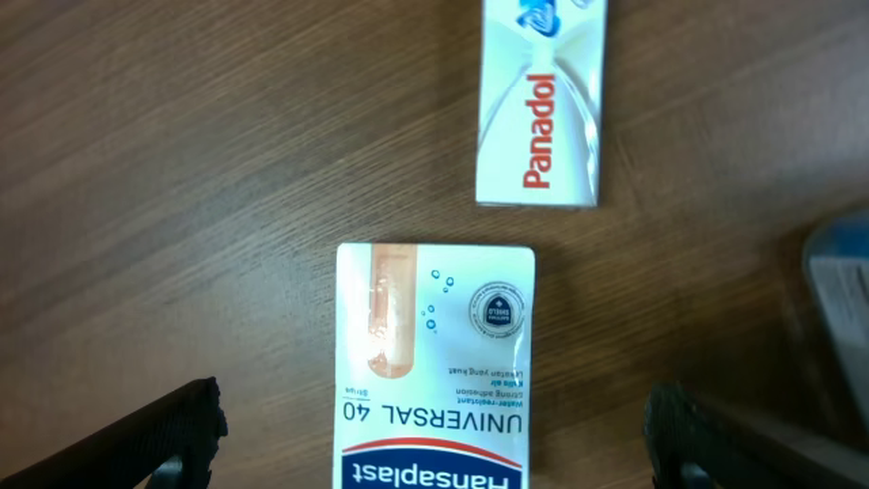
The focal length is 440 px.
Prompt: The white soap-type box at pixel (545, 34) sideways from the fingers: how far? Answer in millimetres.
Response: 46 mm to the right

Prompt: How far up or down in the gripper frame must the TCP shift to be aligned with the white soap-type box at pixel (545, 34)? Answer in millimetres.
Response: 71 mm up

Prompt: Would the tool's pointing direction hit within 43 mm of the boxy white pack at pixel (432, 299)? Answer yes or no.
Response: Yes

